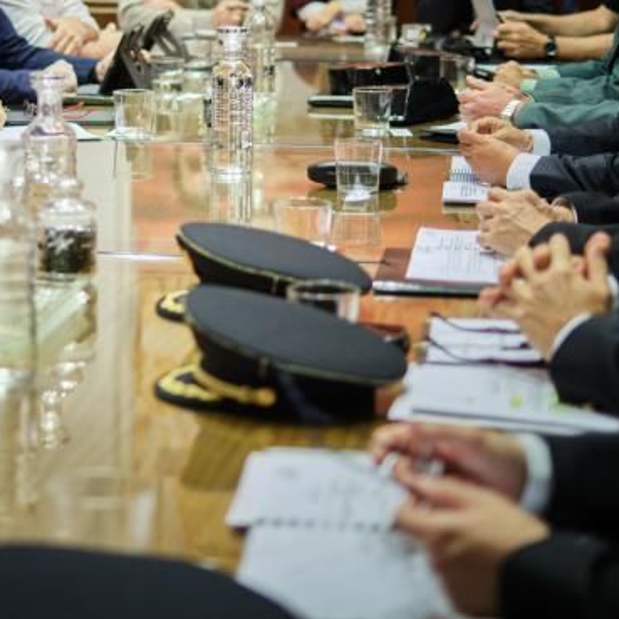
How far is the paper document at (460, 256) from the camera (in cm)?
244.5
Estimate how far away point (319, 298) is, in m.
1.847
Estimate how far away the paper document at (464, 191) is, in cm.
305.5
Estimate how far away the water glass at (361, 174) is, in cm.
303.9
